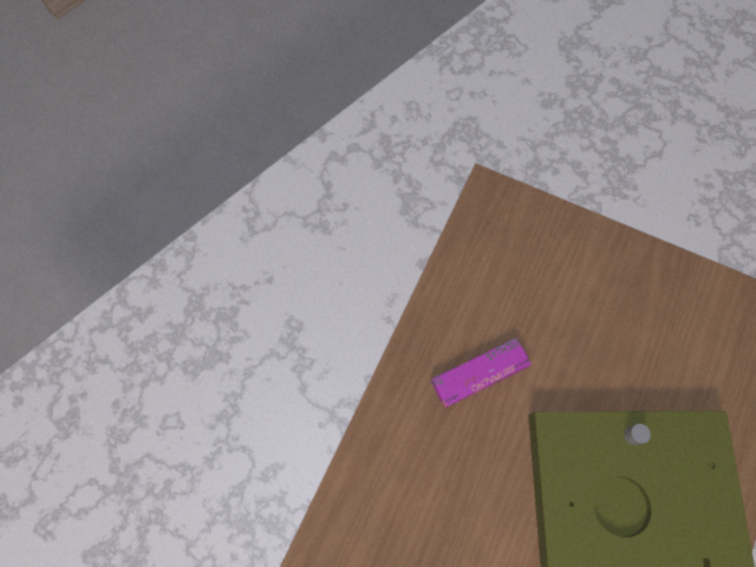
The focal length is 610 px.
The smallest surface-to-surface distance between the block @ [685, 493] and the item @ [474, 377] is 1.6 inches.
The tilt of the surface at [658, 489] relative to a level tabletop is 0°.
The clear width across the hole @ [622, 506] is 2.0 inches.
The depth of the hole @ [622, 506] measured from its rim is 0.4 inches.
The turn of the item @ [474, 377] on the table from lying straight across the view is 26°.
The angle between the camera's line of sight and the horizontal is 71°.
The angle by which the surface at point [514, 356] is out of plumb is 90°.
